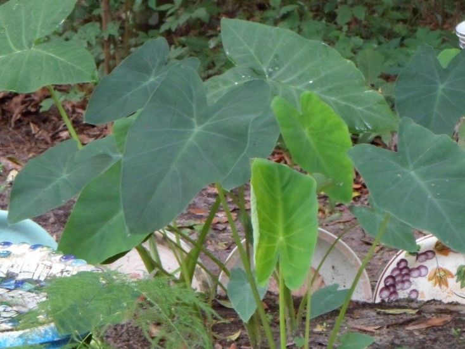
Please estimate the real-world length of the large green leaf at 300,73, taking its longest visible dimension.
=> The actual length of the large green leaf at 300,73 is close to 1.0 ft.
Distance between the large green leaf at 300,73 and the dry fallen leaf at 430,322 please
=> In the real scene, the large green leaf at 300,73 and the dry fallen leaf at 430,322 are separated by 1.6 ft, point to point.
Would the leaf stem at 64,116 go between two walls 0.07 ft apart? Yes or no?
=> Yes
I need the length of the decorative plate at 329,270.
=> Tip to tip, the decorative plate at 329,270 measures about 0.9 ft.
